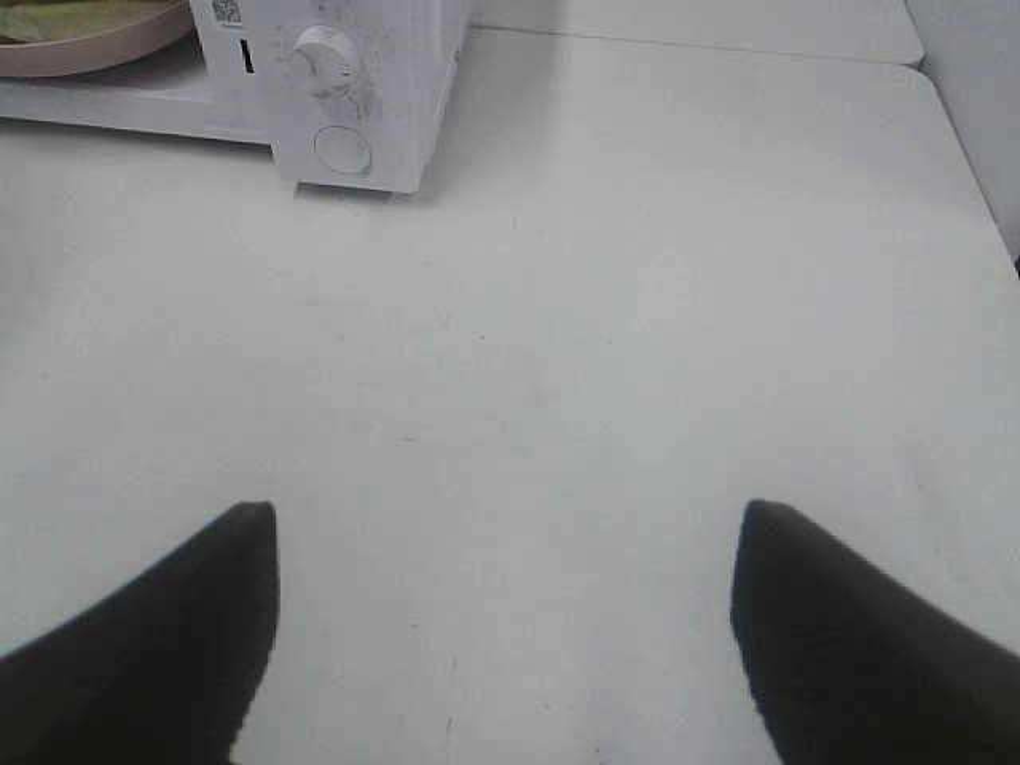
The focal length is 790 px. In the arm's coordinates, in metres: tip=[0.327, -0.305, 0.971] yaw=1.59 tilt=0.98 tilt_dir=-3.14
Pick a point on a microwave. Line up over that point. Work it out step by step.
Microwave: at (338, 83)
Where the gripper would land: below the image
Error right in the image ≈ -0.084 m
Error up in the image ≈ 0.333 m
Image right, in the arm's axes = (cos(yaw), sin(yaw)) = (cos(1.59), sin(1.59)) = (-0.019, 1.000)
Image up, in the arm's axes = (-sin(yaw), cos(yaw)) = (-1.000, -0.019)
Move = error right × image right + error up × image up = -0.084 × (-0.019, 1.000) + 0.333 × (-1.000, -0.019) = (-0.331, -0.090) m
Goal = tip + move = (0.327, -0.305) + (-0.331, -0.090) = (-0.004, -0.395) m
Distance to move = √((-0.331)² + (-0.090)²) = 0.343 m
Lined up before the move (within 0.02 m)? 0.343 ≥ 0.02, so no
